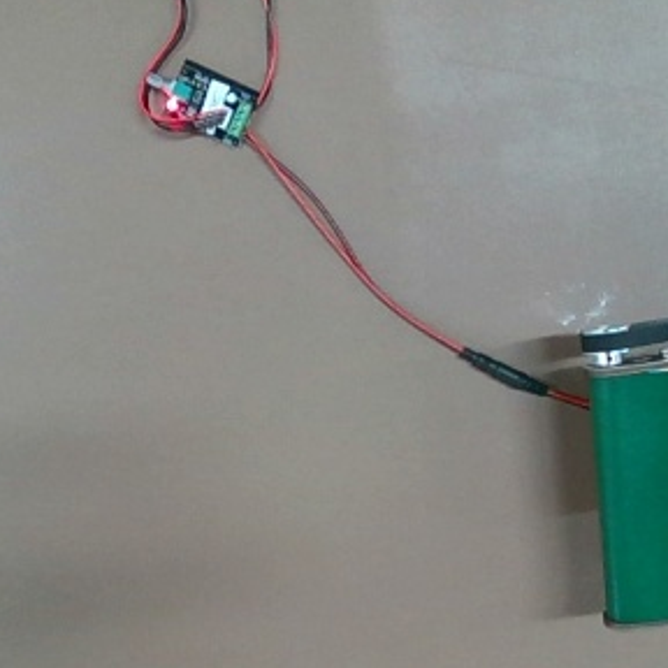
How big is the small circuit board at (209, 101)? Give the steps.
True span ≈ 5.1 cm
Opposite edges: (172, 83), (249, 121)
Apparent span = √((249 - 172)² + (121 - 83)²) = 86 px
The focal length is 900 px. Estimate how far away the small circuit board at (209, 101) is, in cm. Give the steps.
Distance from the camera = focal length · true span / apparent span = 900 · 5.1 / 86 = 53.4 cm
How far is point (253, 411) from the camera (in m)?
0.582
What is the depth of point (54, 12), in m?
0.538
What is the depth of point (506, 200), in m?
0.555
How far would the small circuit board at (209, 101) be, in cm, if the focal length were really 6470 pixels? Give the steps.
Distance from the camera = focal length · true span / apparent span = 6470 · 5.1 / 86 = 383.7 cm
